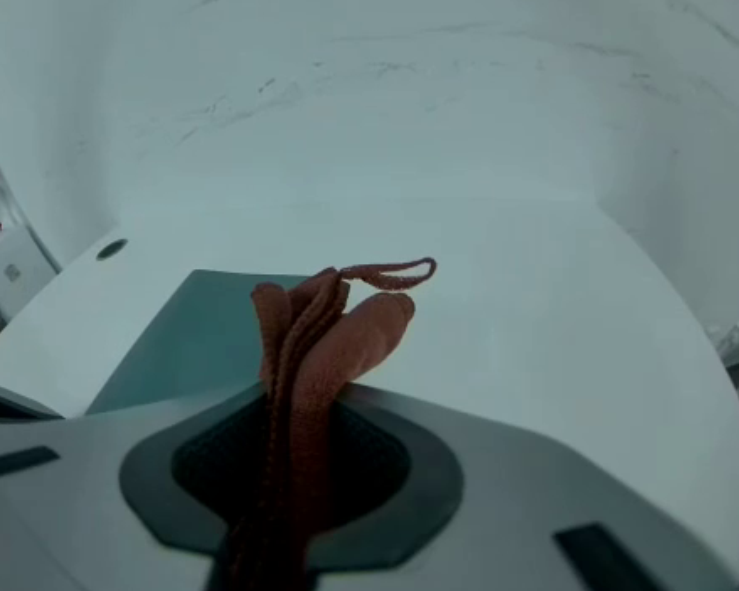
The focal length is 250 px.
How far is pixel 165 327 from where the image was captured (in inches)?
7.09

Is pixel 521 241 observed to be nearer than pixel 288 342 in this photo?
No

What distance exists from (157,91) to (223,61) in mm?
129

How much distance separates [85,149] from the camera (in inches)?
10.12

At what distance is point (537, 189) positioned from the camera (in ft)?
1.033

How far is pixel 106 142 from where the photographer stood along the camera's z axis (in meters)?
0.257

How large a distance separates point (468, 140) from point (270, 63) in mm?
261

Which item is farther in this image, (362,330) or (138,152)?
(138,152)

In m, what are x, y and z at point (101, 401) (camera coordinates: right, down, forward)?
(-0.199, 0.095, 0.127)

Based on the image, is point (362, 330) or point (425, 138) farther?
point (425, 138)

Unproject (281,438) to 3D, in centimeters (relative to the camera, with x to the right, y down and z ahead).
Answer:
(-3.0, 5.4, 8.7)

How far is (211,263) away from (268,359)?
23.6 cm

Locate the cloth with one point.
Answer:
(310,340)

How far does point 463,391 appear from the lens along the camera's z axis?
16.2cm

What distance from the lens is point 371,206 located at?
12.88 inches

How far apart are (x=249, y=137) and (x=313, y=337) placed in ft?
1.059

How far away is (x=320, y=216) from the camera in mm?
320

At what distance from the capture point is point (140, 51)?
0.165m
